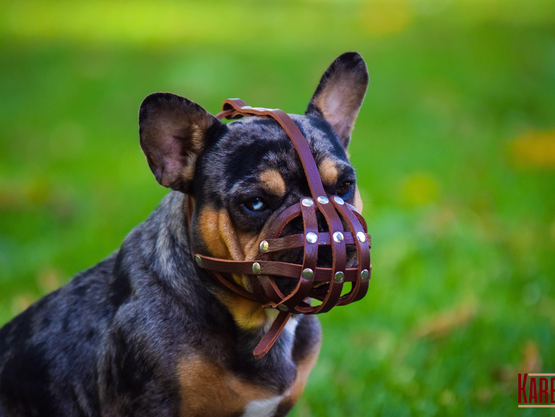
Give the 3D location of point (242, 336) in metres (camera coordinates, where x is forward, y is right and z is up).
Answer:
(2.83, -0.18, -0.65)

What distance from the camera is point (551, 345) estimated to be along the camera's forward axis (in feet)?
14.7

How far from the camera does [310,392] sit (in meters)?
4.19

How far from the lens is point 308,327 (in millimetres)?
3247

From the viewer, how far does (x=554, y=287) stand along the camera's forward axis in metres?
5.34

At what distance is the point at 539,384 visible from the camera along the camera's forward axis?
407 centimetres

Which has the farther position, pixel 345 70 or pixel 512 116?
pixel 512 116

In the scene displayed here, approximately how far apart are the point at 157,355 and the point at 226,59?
32.1 feet

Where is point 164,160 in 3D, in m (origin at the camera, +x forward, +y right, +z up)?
(2.85, -0.58, 0.24)

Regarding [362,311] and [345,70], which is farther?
[362,311]

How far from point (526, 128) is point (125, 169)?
6.48 meters

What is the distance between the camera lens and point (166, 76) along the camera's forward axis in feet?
35.7

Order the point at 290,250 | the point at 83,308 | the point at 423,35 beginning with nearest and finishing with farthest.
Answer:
the point at 290,250 → the point at 83,308 → the point at 423,35

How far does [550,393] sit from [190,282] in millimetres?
2832

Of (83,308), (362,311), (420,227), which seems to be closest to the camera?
(83,308)

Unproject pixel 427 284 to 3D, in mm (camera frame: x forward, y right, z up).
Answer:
(5447, 1490, -749)

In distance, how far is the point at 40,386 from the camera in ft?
9.69

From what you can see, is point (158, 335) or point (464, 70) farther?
point (464, 70)

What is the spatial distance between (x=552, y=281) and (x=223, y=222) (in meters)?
4.09

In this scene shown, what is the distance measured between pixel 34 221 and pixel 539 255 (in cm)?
573

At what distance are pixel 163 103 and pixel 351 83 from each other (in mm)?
1227

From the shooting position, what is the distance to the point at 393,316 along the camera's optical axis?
505 cm

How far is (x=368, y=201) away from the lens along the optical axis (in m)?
6.81
